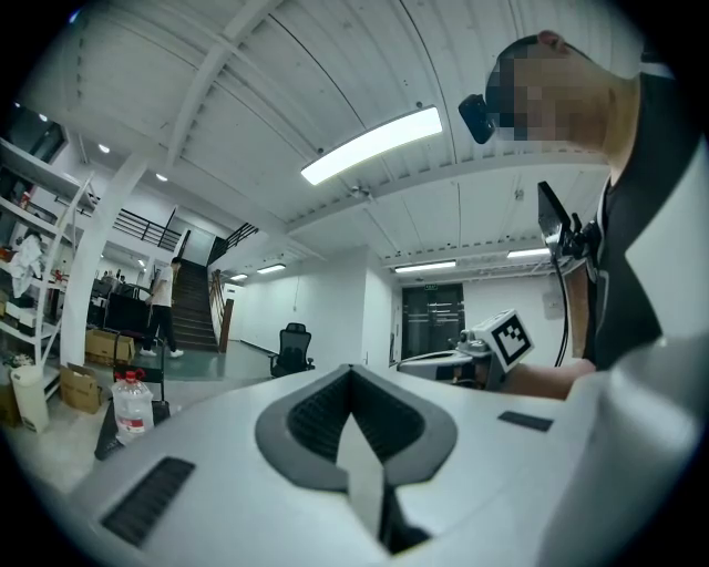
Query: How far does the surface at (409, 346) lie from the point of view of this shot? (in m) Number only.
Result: 4.823
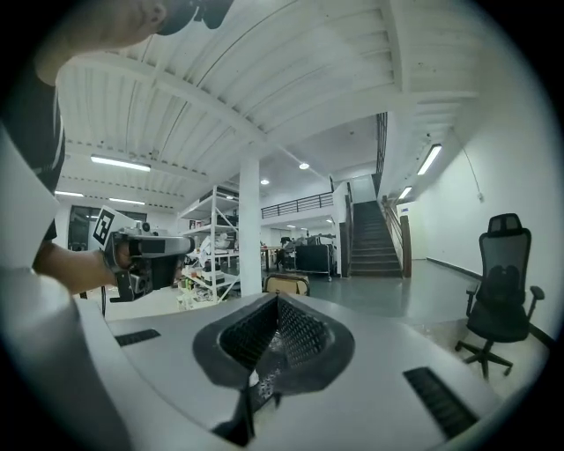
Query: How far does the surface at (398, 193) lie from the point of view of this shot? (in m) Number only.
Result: 3.854
